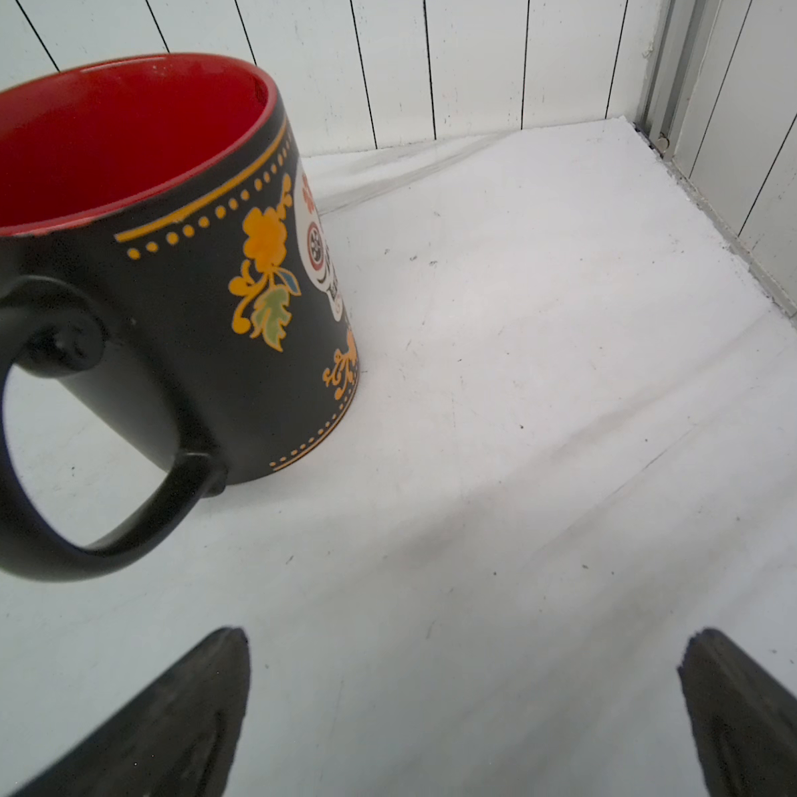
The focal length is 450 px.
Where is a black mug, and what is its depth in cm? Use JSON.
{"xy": [192, 341], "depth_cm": 12.5}
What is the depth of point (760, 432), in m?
0.192
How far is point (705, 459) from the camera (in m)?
0.184
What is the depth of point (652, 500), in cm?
17.4
